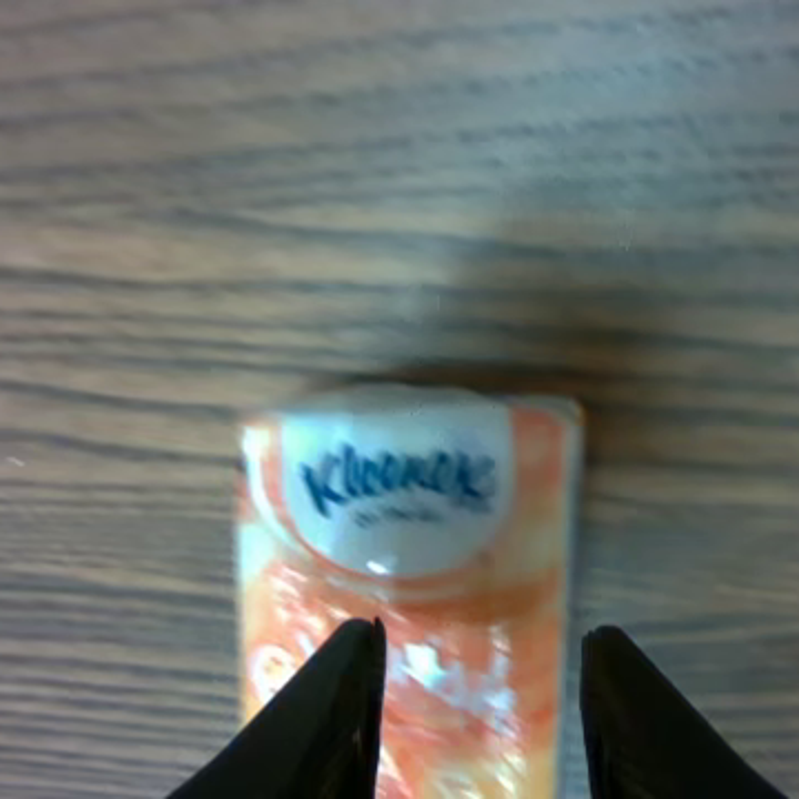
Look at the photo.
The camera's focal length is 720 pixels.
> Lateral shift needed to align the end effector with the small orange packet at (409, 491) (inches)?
0.4 in left
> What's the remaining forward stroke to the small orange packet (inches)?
0.7 in
